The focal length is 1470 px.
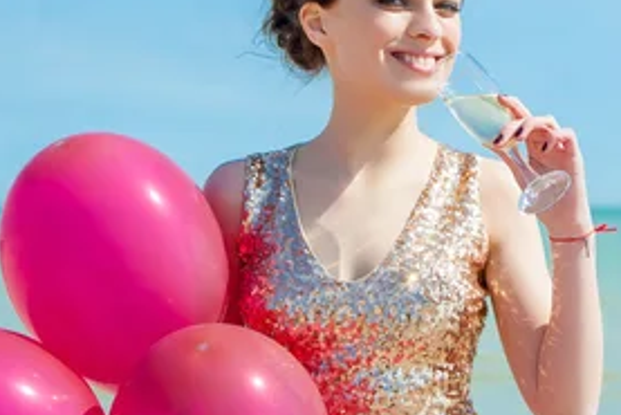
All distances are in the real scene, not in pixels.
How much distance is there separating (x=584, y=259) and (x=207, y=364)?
0.80m

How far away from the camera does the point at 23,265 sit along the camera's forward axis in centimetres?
266

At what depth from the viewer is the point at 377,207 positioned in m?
3.02

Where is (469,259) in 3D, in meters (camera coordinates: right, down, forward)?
(0.32, 0.10, 2.95)

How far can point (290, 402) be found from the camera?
2353mm

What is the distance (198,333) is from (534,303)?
2.69ft

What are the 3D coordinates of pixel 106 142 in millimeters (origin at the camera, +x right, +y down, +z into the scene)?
(-367, -117, 2690)

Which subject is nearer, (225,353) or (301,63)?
(225,353)

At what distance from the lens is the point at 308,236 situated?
9.84ft

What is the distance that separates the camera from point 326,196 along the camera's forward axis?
10.0 feet

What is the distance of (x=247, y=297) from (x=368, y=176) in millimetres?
366

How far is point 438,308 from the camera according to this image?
288cm

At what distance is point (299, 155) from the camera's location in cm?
317

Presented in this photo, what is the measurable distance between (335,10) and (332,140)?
0.97ft

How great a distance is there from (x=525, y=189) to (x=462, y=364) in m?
0.45

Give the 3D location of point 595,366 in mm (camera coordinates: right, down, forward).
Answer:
(557, 312, 2844)

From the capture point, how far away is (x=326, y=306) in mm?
2877

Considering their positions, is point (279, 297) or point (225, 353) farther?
point (279, 297)

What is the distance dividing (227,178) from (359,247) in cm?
35

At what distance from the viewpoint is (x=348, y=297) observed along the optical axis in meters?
2.88
